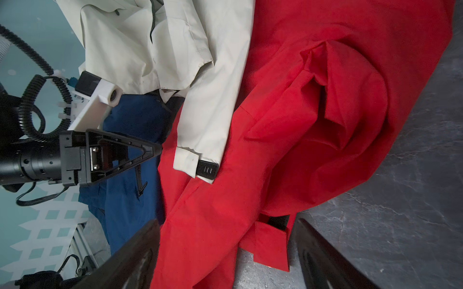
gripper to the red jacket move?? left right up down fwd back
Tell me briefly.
Estimate: 9.5 cm right, 8.4 cm up and 8.7 cm forward.
